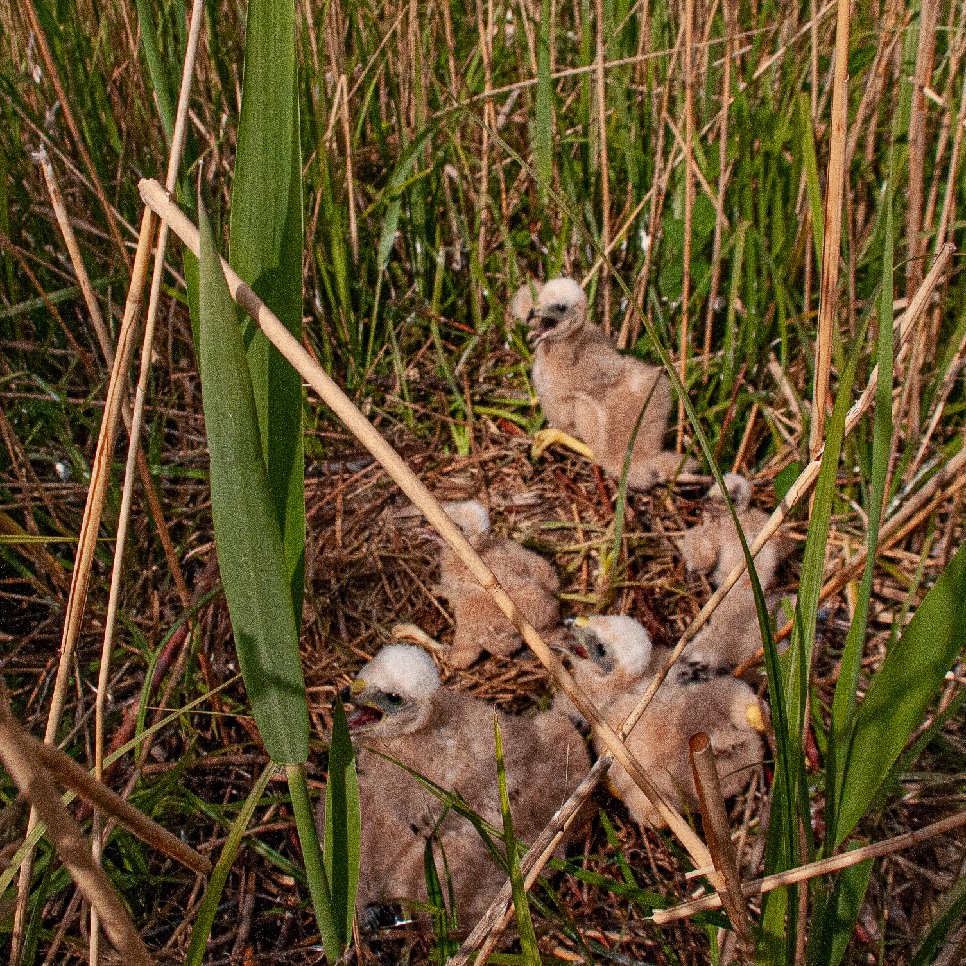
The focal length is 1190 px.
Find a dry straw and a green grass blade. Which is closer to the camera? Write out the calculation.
Dry straw: pixel (692, 630), depth ≈ 62.1 cm
Green grass blade: pixel (873, 539), depth ≈ 54.9 cm
Depths: 54.9 < 62.1
Answer: green grass blade
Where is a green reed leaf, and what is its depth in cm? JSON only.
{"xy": [248, 524], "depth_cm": 49.8}
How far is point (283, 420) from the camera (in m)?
0.53
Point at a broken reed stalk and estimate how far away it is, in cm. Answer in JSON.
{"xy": [138, 419], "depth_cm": 62.0}
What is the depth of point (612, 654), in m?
0.91
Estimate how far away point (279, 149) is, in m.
0.50
